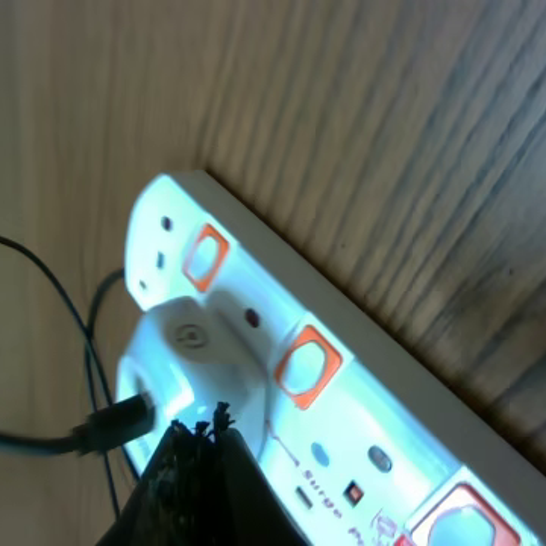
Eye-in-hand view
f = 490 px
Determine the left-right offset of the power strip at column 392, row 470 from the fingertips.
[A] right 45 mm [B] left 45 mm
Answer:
A
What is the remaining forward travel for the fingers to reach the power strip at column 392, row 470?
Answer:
20 mm
